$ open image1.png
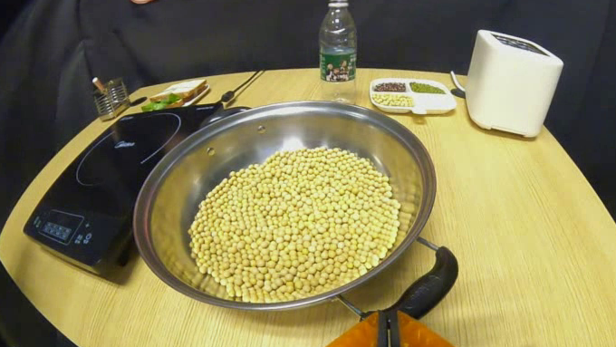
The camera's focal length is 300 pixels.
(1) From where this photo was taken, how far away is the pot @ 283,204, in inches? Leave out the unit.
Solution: 10.7
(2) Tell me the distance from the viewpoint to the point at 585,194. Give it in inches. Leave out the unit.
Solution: 9.3
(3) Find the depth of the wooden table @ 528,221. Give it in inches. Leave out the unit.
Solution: 8.9
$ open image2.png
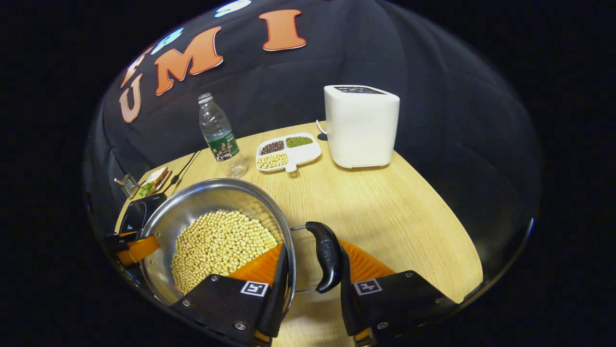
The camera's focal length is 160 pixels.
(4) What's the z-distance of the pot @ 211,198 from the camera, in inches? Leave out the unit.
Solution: 8.3
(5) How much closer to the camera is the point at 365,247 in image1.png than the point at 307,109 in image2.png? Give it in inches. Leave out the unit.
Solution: 13.0
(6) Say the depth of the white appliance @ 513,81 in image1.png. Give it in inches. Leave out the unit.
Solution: 12.1
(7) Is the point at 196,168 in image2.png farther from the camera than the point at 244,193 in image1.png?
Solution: Yes.
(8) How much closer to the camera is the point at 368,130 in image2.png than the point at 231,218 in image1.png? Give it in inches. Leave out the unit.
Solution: 1.9
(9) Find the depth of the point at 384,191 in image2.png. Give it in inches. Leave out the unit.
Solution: 9.0
